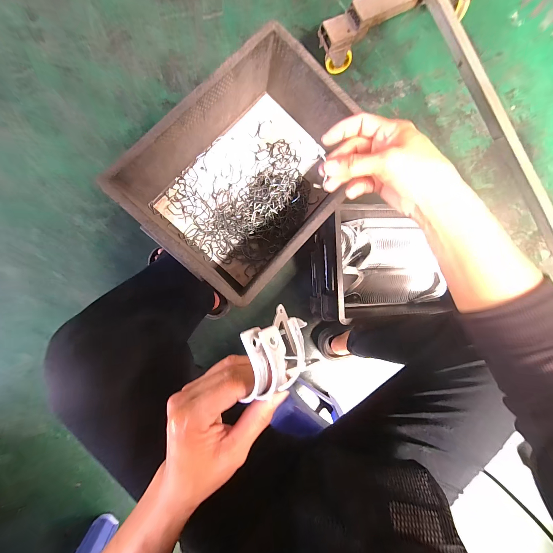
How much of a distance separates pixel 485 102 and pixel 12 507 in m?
1.57

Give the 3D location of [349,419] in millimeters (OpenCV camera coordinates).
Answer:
(114, 222, 385)

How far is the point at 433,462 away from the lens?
0.33 m

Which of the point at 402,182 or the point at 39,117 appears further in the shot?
the point at 39,117

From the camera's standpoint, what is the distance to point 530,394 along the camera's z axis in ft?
0.70

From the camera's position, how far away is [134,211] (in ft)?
1.03

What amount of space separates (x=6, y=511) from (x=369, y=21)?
1527mm

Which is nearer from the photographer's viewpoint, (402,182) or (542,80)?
(402,182)

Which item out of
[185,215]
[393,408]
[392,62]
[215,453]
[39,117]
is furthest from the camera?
[392,62]

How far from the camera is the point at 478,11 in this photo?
819mm

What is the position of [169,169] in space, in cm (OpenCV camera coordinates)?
(-17.3, -17.4, 40.4)

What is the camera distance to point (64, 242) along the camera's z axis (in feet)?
2.10

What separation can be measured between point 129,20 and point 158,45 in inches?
3.71

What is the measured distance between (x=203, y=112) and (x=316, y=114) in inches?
7.30

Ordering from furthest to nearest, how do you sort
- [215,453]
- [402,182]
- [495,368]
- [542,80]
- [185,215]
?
1. [542,80]
2. [185,215]
3. [495,368]
4. [402,182]
5. [215,453]

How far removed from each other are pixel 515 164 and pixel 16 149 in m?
1.27

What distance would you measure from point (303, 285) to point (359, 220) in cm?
23.8

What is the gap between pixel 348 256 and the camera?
0.57m

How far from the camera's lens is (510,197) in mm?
821

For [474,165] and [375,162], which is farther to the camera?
[474,165]

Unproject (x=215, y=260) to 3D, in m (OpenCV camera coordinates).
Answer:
(-0.108, -0.029, 0.441)

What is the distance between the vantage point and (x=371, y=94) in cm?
78.2

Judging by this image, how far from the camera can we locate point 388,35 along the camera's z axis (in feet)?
2.59
